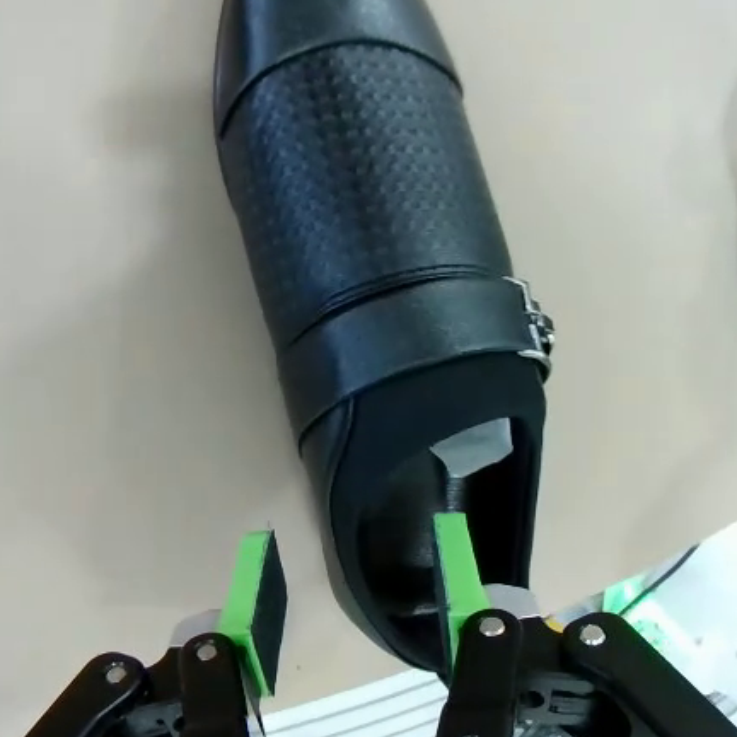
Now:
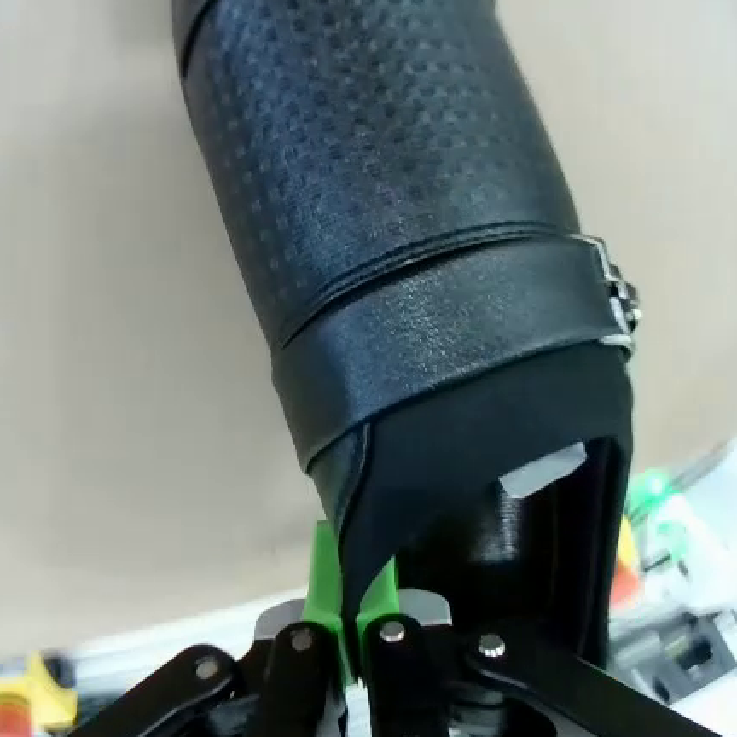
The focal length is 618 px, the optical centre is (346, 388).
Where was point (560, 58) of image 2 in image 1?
[523, 239]
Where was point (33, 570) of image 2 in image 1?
hidden
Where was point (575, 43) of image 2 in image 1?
[536, 225]
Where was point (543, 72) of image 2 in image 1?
[509, 252]
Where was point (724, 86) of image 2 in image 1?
[662, 242]
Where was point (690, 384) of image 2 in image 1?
[645, 498]
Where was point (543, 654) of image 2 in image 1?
on the gripper
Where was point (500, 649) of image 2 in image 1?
on the gripper
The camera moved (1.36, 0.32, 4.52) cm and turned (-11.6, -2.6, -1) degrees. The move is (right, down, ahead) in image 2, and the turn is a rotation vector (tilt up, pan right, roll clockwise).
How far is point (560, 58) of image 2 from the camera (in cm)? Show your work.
Match in image 1: (523, 239)
Lens distortion: too large to triangulate
Depth by eye: about 18.0 cm
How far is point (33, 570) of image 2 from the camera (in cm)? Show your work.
Match in image 1: hidden, so can't triangulate
Depth by eye: about 23.4 cm
